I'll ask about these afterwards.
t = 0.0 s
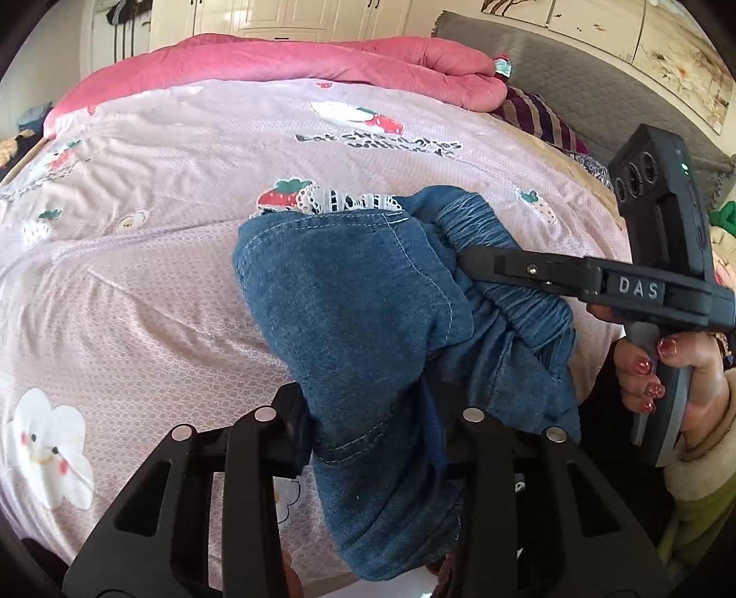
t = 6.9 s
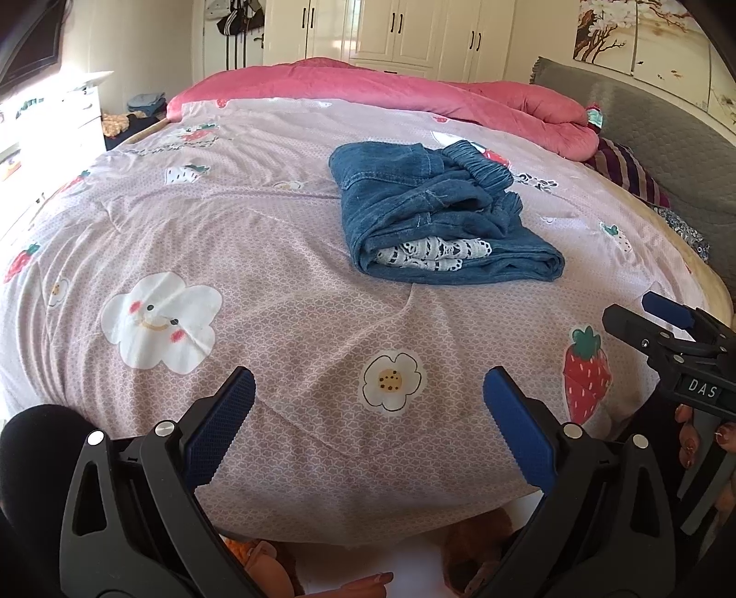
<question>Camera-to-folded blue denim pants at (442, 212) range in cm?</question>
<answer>18</answer>
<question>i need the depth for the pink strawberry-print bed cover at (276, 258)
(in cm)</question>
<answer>19</answer>
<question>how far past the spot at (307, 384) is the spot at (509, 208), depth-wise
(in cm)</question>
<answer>8</answer>
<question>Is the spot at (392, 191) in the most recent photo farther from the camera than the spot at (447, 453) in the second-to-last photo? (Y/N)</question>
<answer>Y</answer>
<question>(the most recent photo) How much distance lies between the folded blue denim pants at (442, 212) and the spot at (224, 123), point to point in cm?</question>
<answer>59</answer>
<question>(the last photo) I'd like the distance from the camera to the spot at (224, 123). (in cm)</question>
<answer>49</answer>
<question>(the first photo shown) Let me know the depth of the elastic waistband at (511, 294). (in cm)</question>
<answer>13</answer>
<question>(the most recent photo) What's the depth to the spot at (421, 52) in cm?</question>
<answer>192</answer>
